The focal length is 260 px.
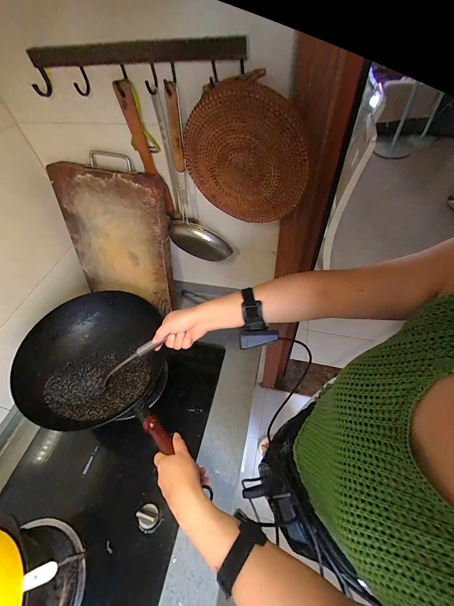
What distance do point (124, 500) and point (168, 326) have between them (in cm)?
43.5

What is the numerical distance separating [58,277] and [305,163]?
0.687 metres

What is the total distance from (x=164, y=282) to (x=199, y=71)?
17.85 inches

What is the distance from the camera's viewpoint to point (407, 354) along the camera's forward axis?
0.885ft

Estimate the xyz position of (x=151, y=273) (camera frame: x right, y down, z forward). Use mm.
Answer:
(-204, -78, 700)

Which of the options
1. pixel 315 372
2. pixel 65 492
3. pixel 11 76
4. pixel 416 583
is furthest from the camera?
pixel 315 372

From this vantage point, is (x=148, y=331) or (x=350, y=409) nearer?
(x=350, y=409)

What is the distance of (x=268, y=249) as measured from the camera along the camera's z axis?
2.273 feet

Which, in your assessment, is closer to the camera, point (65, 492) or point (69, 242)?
point (65, 492)

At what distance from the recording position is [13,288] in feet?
2.038

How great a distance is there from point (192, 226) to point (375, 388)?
0.469 meters

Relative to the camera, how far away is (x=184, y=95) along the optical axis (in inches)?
17.95

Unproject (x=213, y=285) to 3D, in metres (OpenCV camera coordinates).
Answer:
(-0.044, -0.058, 0.866)

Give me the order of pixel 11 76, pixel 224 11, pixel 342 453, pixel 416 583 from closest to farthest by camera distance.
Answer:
1. pixel 416 583
2. pixel 342 453
3. pixel 224 11
4. pixel 11 76

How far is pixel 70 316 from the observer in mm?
696

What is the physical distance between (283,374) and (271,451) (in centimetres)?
99.0

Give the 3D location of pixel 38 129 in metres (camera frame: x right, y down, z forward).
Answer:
(-0.412, -0.379, 0.569)

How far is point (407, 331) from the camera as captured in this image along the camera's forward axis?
0.282 m

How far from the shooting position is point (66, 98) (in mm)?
507

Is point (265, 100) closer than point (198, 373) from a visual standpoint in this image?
Yes

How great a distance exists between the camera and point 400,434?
0.248 meters

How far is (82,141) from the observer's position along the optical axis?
1.869 ft

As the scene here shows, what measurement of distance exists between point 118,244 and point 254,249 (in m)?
0.350
